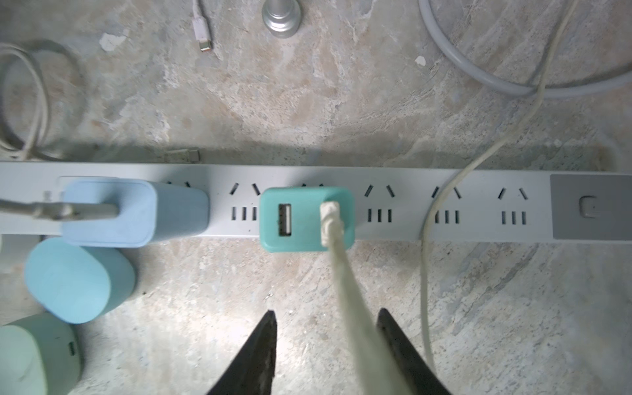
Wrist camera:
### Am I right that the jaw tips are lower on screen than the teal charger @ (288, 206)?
Yes.

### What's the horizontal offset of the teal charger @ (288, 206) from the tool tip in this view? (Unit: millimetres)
14mm to the left, roughly.

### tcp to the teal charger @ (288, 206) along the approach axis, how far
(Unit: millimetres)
That'd be 18mm.

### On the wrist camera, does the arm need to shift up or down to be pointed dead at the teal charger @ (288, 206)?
Direction: up.

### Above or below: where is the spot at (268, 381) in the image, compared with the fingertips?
The spot at (268, 381) appears below the fingertips in the image.

